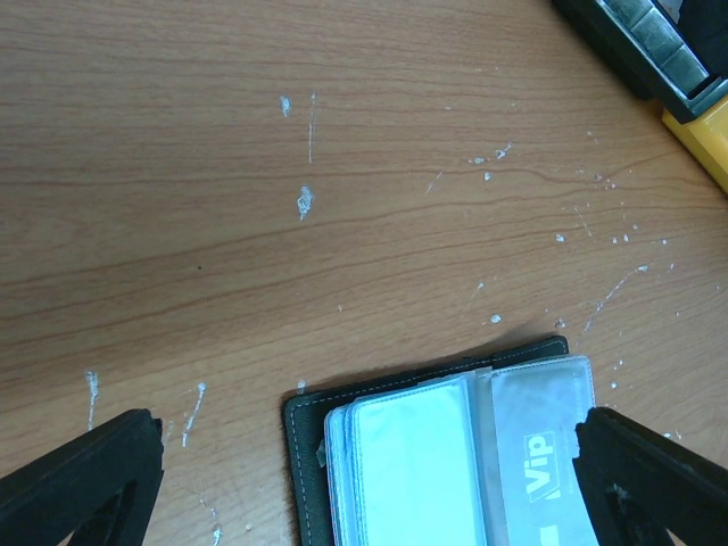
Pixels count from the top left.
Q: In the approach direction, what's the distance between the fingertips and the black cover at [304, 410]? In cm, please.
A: 5.3
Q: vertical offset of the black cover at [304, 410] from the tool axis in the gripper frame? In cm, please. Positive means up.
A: -4.0
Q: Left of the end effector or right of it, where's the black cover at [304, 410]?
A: left
